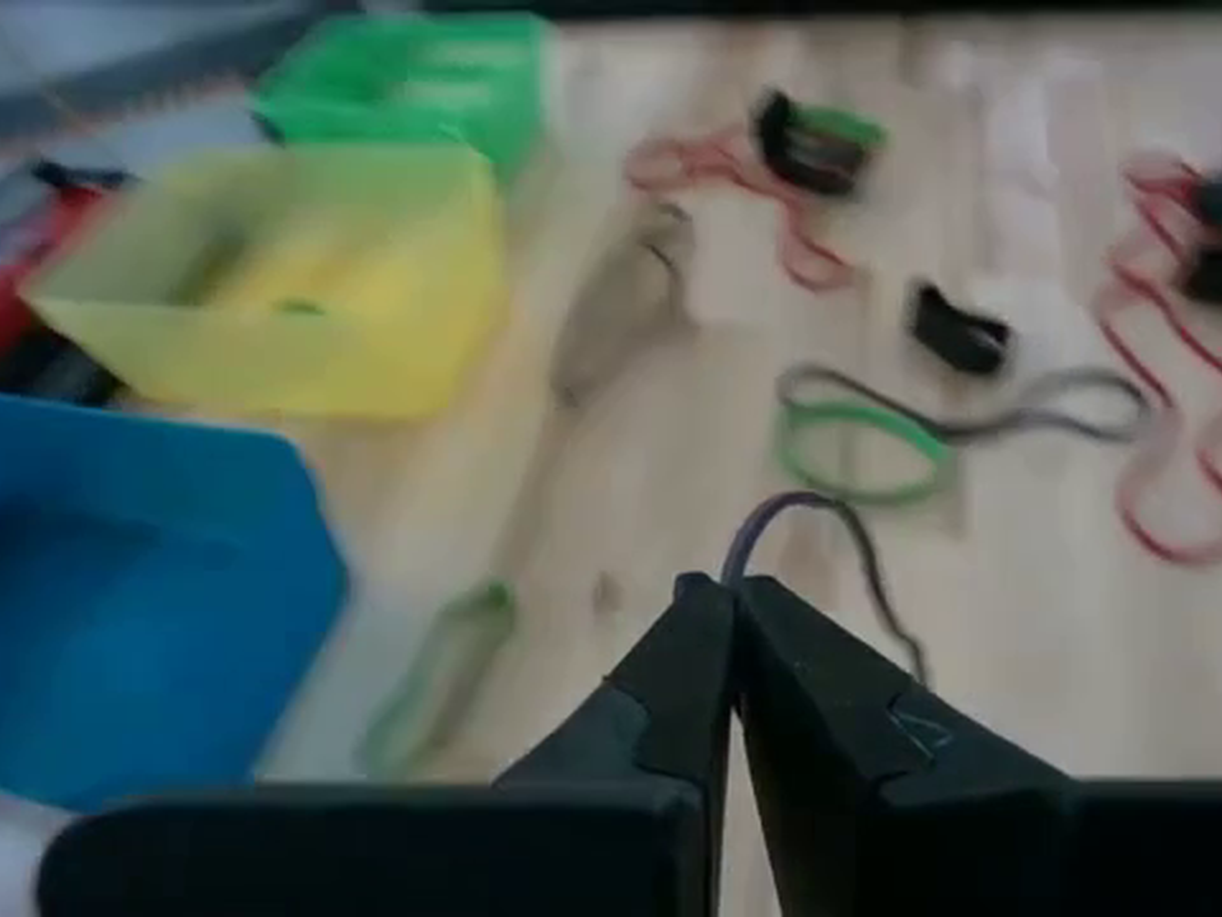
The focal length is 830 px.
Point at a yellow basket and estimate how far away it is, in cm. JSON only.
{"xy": [281, 281], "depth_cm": 45.2}
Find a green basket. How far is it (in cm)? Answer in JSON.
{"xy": [400, 77], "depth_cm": 54.9}
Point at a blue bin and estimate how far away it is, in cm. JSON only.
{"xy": [95, 574], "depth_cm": 33.7}
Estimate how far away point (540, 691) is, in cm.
28.3
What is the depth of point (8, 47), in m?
3.01
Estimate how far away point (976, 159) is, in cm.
45.2
